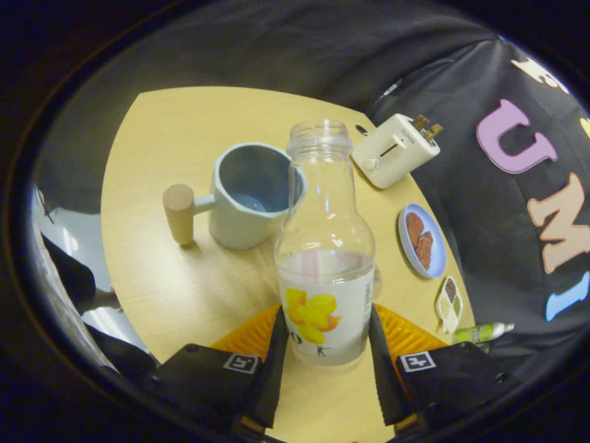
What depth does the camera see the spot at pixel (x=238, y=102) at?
384 mm

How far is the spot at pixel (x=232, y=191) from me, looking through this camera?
258 mm

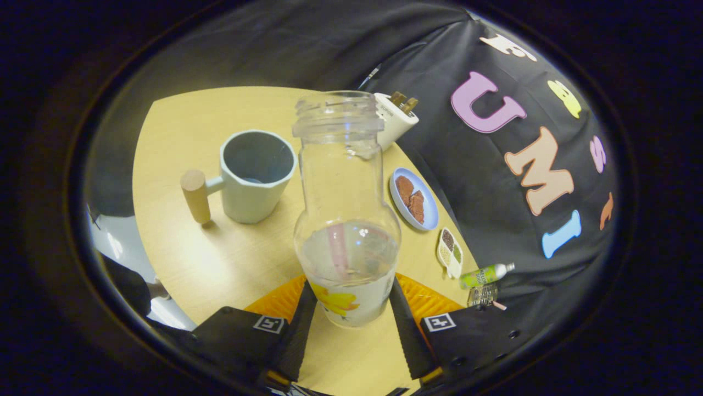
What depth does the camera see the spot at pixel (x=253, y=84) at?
376 mm

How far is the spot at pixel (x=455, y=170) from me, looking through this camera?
707 mm

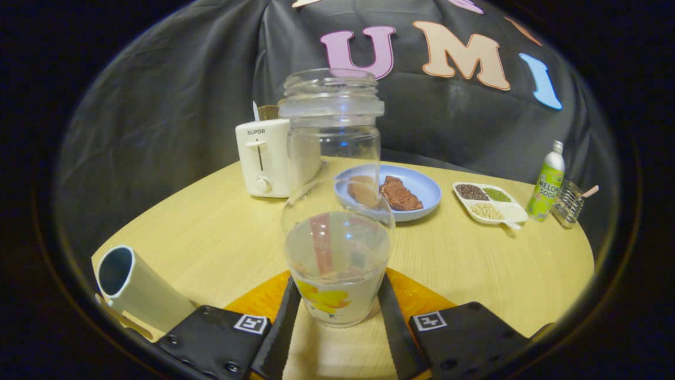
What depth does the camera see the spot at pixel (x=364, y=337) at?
117 mm

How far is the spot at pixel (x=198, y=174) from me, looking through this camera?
565 mm

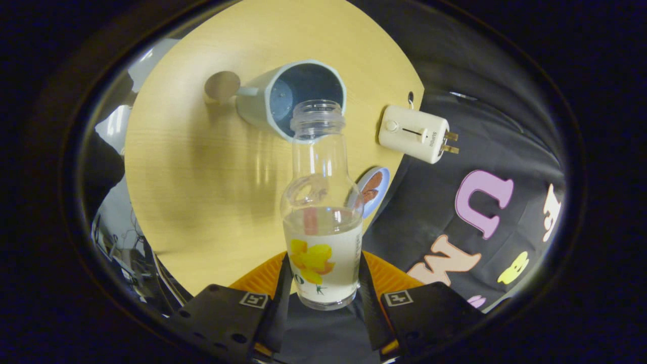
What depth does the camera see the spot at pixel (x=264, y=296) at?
66 mm

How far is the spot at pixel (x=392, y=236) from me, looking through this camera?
782 mm

